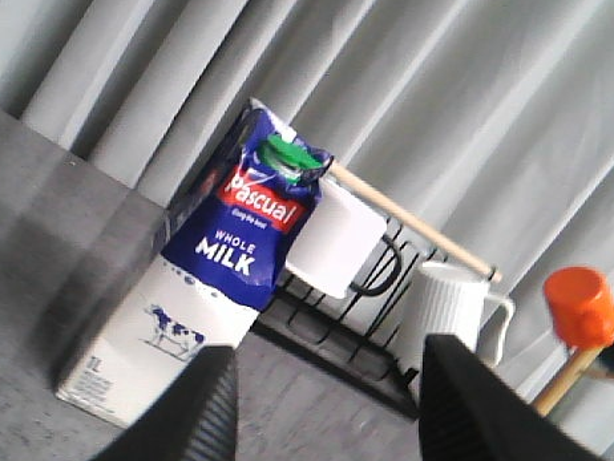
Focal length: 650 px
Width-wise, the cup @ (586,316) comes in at sixty-nine millimetres.
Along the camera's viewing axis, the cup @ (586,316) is seven hundred twenty-four millimetres out.
